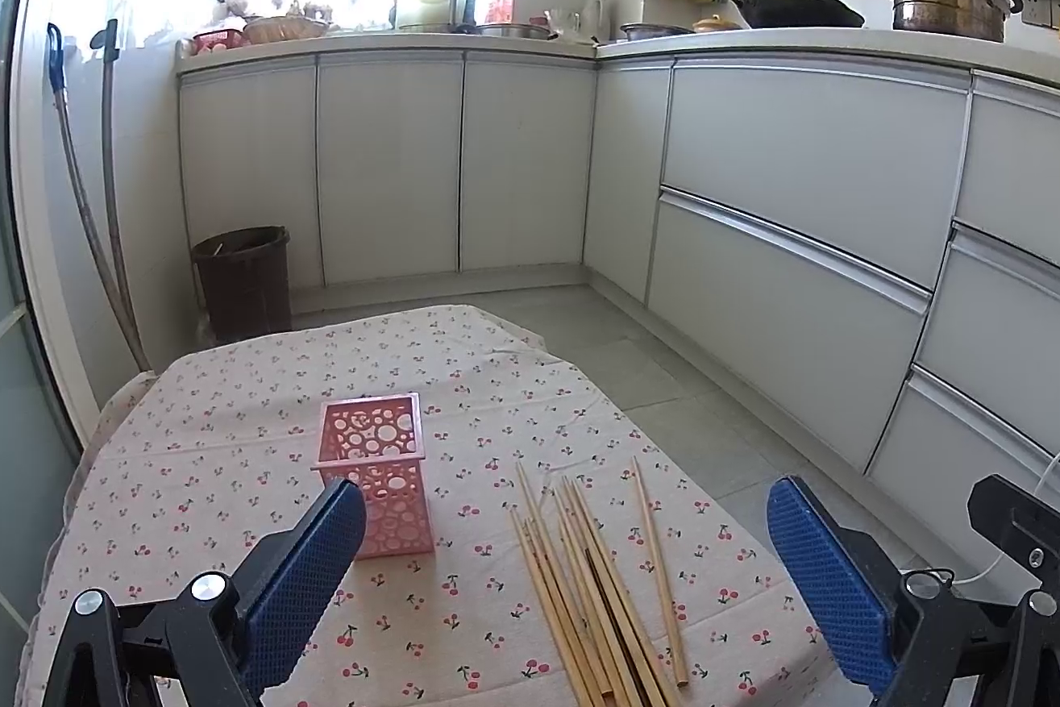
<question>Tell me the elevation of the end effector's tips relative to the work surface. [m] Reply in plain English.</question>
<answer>I'd estimate 0.216m.</answer>
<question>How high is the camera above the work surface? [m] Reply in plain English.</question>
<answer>The camera is at 0.306m.</answer>
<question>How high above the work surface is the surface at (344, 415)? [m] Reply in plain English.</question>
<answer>Its height is 0.089m.</answer>
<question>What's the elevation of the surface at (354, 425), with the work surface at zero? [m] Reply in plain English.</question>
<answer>It's 0.080m up.</answer>
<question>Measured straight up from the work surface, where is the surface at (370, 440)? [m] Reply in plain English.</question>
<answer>Its height is 0.065m.</answer>
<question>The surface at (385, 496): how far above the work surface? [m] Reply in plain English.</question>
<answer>Its height is 0.064m.</answer>
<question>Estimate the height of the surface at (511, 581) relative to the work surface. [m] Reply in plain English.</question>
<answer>Its height is 0.000m.</answer>
